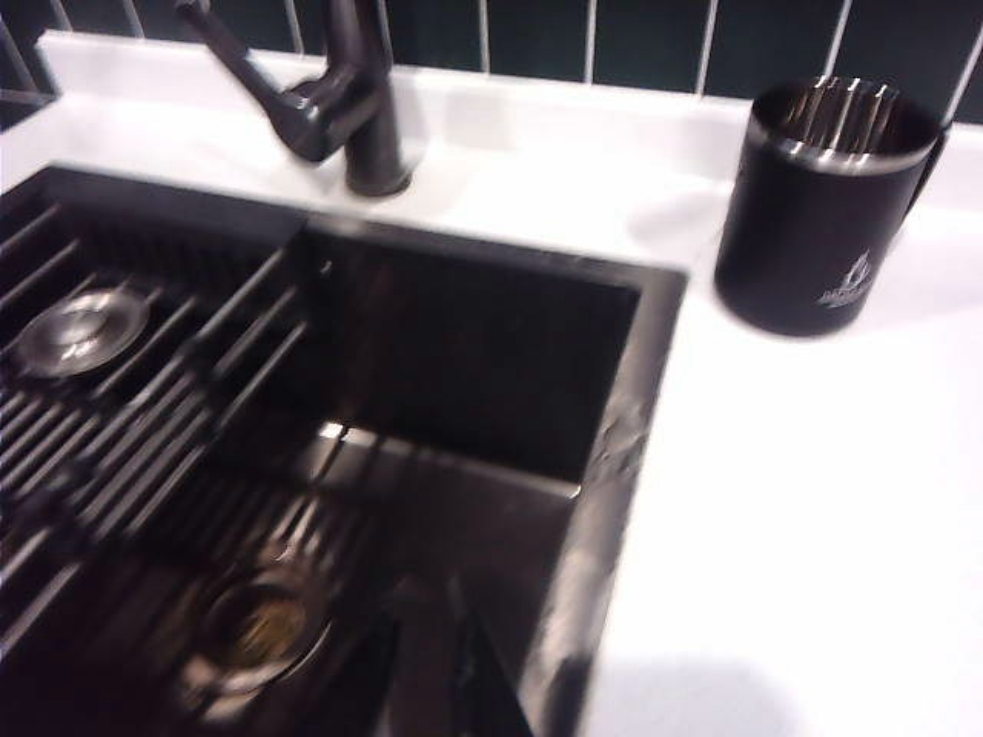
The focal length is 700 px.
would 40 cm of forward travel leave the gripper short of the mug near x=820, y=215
no

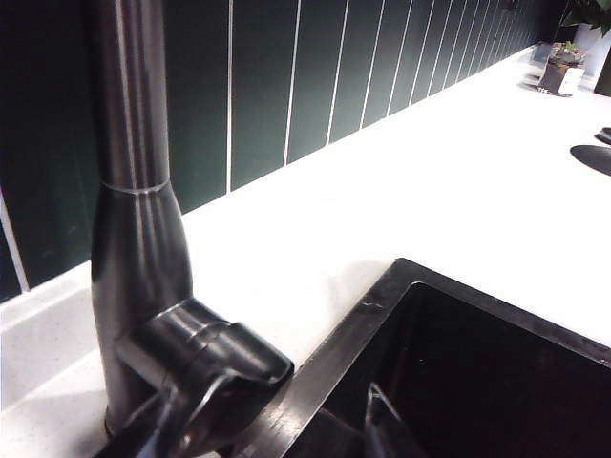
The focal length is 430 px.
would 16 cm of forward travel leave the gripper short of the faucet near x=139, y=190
no

